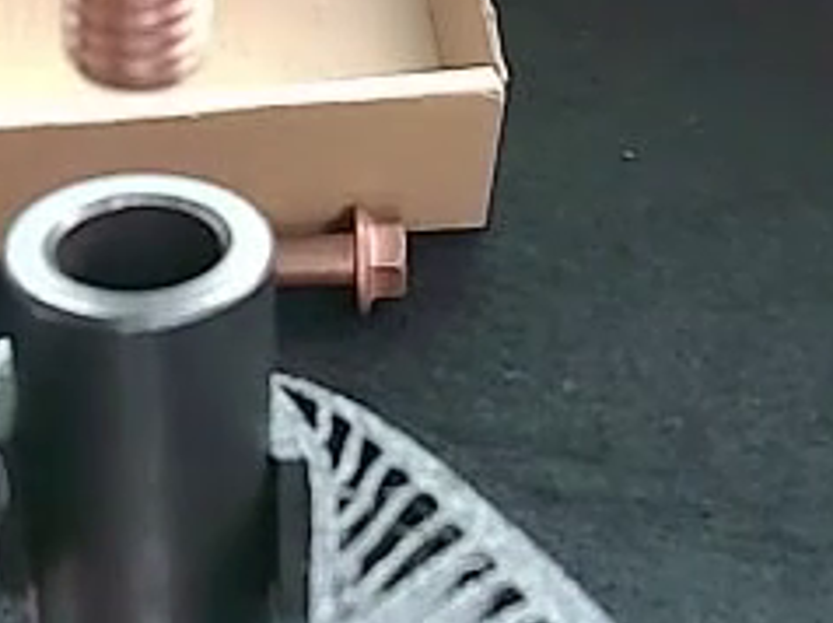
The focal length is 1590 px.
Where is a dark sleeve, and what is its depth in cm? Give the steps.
Position in the image: (138, 442)
Endpoints: (12, 442), (271, 442)
Apparent span = 271 - 12 = 259 px
Physical span ≈ 1.9 cm
Distance from the camera = focal length × physical span / apparent span = 1590 × 1.9 / 259 = 11.7 cm
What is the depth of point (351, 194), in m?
0.301
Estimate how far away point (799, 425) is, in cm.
28.9
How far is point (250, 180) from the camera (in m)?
0.296
